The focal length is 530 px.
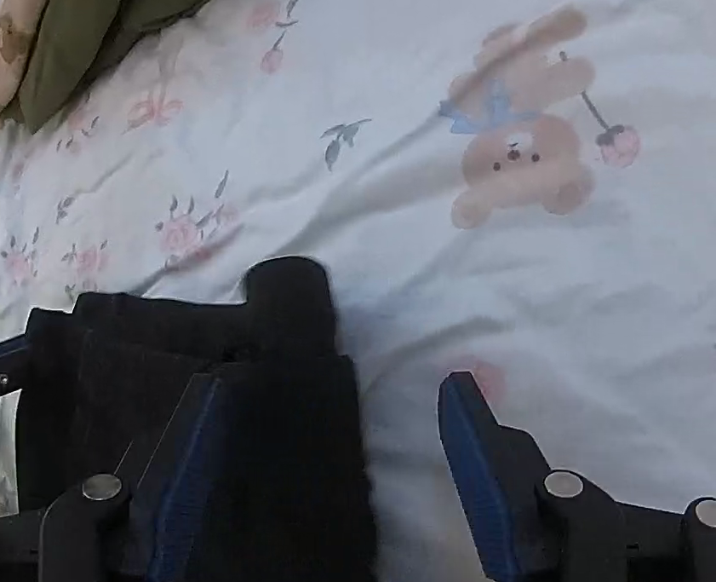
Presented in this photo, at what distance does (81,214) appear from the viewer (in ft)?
0.930

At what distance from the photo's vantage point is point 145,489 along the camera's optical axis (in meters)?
0.078

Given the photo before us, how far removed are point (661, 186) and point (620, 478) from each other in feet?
0.254

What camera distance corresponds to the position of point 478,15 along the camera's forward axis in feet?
0.523

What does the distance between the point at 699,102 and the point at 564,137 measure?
4.3cm

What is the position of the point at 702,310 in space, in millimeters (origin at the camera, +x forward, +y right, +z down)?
(112, 88, 7)

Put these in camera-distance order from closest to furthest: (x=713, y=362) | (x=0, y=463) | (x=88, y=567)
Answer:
1. (x=88, y=567)
2. (x=713, y=362)
3. (x=0, y=463)

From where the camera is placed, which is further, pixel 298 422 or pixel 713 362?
pixel 298 422

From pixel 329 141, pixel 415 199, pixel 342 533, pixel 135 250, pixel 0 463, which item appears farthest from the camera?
pixel 0 463

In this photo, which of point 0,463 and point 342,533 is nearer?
point 342,533

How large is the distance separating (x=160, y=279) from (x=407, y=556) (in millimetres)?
159

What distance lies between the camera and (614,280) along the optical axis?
0.417ft

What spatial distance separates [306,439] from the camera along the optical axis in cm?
14.4

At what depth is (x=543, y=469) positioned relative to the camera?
87 mm

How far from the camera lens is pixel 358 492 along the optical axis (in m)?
0.148

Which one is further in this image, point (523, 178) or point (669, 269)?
point (523, 178)

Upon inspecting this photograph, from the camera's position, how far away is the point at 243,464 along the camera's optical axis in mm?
145

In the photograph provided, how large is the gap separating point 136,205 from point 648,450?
0.810 ft

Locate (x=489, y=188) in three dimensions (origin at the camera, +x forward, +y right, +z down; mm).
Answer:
(151, 39, -30)

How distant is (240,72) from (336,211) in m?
0.099

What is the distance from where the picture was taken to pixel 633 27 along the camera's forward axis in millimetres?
127

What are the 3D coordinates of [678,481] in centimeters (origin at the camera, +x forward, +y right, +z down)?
(10.9, 8.1, 5.0)

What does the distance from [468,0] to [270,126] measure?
95 mm
